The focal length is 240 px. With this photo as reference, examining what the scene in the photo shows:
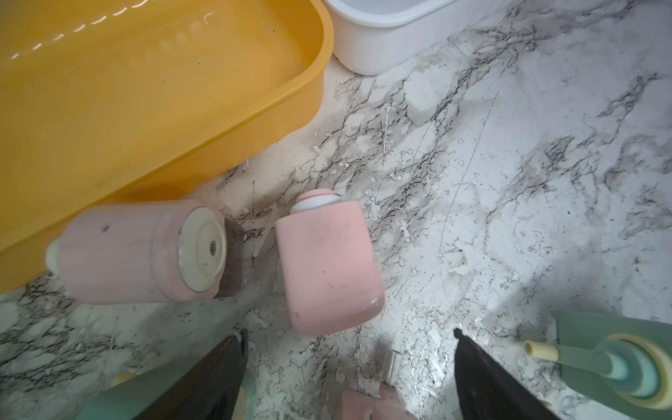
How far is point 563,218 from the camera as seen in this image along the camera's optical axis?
0.710ft

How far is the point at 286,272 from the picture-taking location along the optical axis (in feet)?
0.405

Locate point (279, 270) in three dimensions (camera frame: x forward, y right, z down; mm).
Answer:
(198, -54, 45)

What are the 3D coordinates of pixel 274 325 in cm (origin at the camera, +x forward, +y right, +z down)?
(18.8, -5.6, 8.4)

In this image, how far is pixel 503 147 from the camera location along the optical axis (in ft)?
0.763

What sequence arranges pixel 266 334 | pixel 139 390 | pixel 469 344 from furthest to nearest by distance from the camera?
pixel 266 334, pixel 139 390, pixel 469 344

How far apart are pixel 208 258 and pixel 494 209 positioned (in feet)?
0.767

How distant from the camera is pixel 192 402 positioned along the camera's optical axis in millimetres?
64

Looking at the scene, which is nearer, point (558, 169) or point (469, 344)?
point (469, 344)

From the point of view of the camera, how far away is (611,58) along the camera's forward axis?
10.32 inches

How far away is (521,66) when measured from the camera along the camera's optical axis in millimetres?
256

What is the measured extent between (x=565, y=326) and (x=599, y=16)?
1.112 ft

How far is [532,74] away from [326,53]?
9.30 inches

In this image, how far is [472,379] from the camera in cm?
7.9

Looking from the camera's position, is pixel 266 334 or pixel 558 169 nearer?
pixel 266 334

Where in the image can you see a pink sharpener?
[327,265]

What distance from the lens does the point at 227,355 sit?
0.268 ft

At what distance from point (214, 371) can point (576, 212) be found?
0.982 feet
